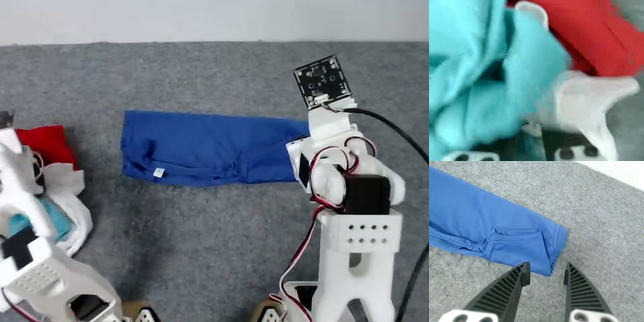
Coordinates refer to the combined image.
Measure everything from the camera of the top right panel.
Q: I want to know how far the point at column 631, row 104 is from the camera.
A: Approximately 15.6 cm.
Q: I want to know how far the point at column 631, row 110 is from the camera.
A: Approximately 15.8 cm.
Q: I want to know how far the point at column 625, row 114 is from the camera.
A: Approximately 15.9 cm.
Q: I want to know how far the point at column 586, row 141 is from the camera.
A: Approximately 8.5 cm.
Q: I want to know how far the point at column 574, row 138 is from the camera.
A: Approximately 8.8 cm.
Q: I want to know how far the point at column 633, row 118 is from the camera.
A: Approximately 16.0 cm.
